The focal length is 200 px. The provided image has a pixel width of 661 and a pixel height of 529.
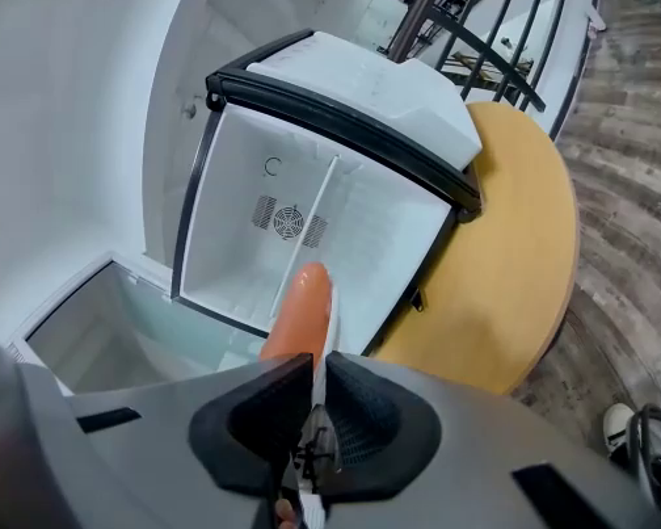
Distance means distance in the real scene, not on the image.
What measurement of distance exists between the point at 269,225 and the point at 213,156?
26.2 cm

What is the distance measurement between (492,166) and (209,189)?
524mm

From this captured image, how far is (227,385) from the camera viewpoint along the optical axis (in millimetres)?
65

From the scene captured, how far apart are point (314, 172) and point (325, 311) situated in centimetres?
43.8

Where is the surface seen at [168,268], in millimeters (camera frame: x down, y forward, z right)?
(41, 1245, -1226)

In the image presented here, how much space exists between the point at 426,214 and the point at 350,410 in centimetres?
37.0

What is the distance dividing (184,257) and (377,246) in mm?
475

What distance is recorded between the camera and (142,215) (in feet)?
3.48

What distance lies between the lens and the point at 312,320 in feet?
0.41

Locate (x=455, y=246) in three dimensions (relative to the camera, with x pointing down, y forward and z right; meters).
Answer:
(-0.033, 0.340, 0.236)

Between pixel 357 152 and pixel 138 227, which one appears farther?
pixel 138 227

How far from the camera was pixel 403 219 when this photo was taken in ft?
1.48

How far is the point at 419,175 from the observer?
0.907 ft

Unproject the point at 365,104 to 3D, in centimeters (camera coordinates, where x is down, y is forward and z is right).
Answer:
(-22.2, 22.7, 5.0)

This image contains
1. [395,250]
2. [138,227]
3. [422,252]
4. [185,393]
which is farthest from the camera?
[138,227]

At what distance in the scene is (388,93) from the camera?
24.6 cm

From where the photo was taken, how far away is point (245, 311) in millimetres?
406

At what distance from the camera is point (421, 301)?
0.36m

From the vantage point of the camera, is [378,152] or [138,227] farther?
[138,227]

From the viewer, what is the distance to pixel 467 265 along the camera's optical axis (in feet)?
0.99

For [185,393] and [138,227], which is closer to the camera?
[185,393]

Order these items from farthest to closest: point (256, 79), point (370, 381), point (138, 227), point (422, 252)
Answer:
point (138, 227)
point (422, 252)
point (256, 79)
point (370, 381)

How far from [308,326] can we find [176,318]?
1.70 m
